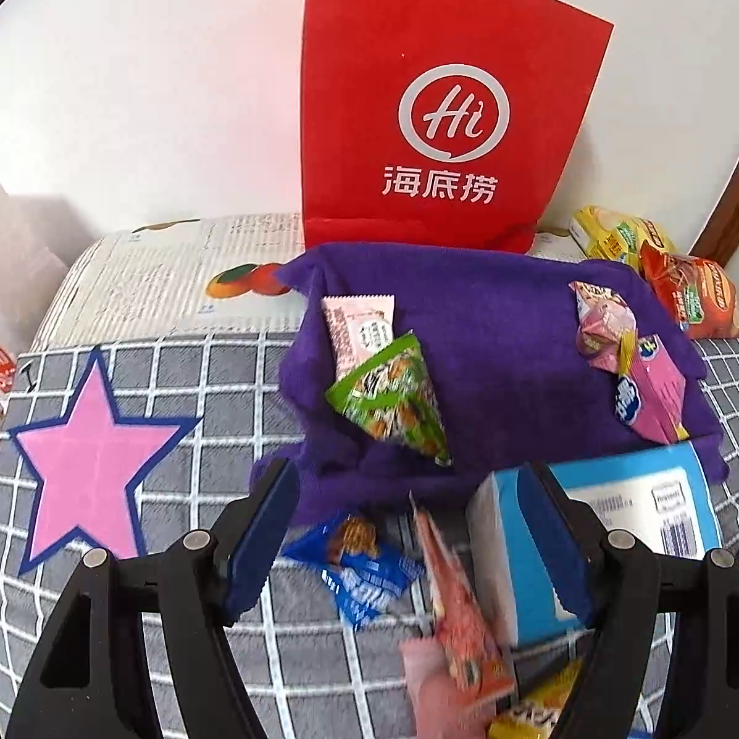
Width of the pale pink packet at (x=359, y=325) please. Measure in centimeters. 4.4
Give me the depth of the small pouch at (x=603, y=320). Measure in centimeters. 26.2
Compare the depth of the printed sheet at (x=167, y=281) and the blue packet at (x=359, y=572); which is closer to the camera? blue packet
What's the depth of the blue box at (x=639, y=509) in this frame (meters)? 0.168
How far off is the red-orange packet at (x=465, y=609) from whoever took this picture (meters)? 0.156
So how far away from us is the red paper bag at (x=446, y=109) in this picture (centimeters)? 22.9
